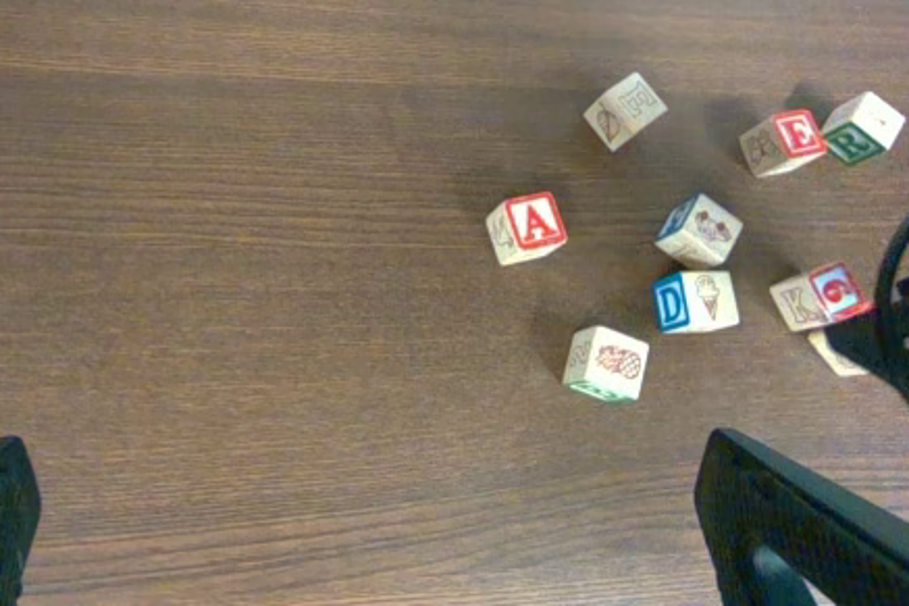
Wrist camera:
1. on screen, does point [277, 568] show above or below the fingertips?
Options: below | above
below
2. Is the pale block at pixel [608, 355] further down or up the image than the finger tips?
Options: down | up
up
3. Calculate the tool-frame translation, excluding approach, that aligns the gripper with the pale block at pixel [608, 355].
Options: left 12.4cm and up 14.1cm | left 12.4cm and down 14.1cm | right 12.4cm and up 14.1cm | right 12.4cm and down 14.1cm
right 12.4cm and down 14.1cm
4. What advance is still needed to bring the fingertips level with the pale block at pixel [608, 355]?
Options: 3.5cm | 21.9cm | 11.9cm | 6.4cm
21.9cm
